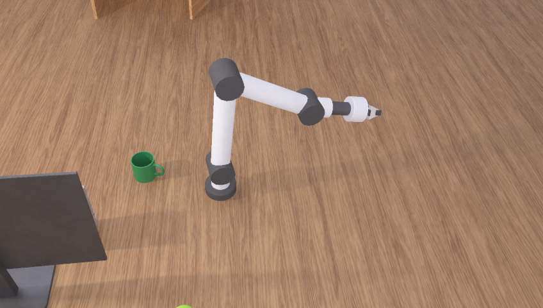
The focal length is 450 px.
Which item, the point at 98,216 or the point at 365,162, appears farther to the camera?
the point at 365,162

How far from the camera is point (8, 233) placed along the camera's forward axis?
1064 millimetres

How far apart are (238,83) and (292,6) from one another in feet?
4.752

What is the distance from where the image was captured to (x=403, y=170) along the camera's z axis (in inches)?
65.02

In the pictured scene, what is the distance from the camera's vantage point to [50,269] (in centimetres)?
127.2

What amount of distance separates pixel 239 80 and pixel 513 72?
5.228 feet

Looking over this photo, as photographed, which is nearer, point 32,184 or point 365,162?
point 32,184

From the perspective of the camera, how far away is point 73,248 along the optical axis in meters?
1.141

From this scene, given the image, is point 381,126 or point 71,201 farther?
point 381,126

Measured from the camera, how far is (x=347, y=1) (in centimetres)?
256.4

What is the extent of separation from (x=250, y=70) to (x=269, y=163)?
57.3 centimetres

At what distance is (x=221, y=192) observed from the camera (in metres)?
1.478

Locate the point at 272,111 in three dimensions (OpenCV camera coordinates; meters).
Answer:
(0.004, -0.173, 1.839)

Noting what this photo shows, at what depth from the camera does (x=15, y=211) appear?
3.328ft

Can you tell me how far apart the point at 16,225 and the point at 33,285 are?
0.275 metres

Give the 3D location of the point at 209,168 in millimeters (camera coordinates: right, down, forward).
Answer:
(-197, 45, 1429)

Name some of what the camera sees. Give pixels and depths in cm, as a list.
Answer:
- mug (146,171): 149.4 cm

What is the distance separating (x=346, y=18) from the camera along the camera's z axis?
7.961 ft
